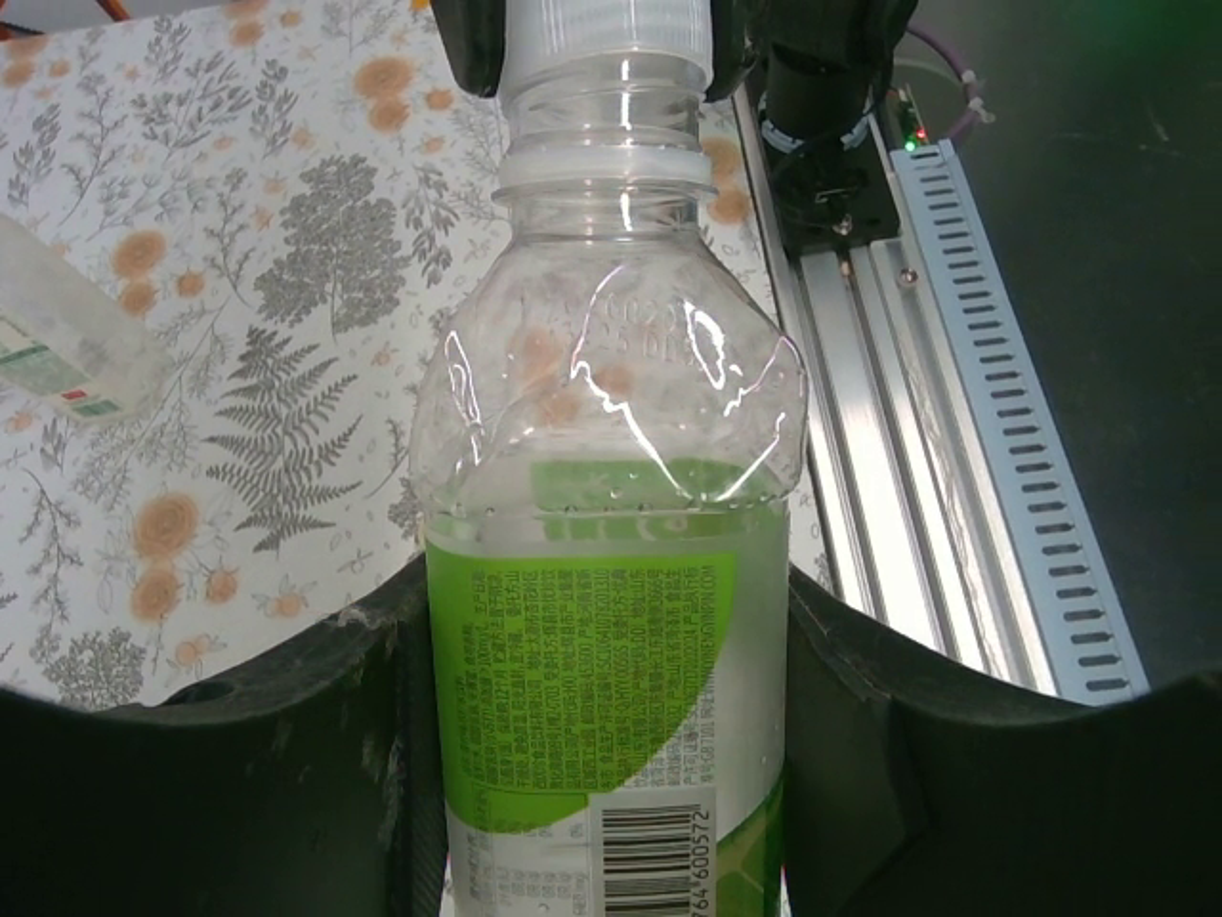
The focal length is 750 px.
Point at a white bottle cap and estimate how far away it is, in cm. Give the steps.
Position in the image: (548, 33)
Opposite edges: (506, 46), (711, 46)
Size in the image = 711 - 506 = 205 px
Real size ~ 2.8 cm
Depth = focal length * real size / size in the image = 750 * 2.8 / 205 = 10.2 cm
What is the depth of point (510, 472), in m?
0.092
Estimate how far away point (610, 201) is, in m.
0.101
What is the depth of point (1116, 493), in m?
0.379
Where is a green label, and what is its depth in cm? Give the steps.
Position in the image: (575, 660)
Opposite edges: (439, 687), (697, 695)
Size in the image = sqrt((697 - 439)**2 + (695 - 687)**2) = 258 px
Real size ~ 3.5 cm
Depth = focal length * real size / size in the image = 750 * 3.5 / 258 = 10.2 cm
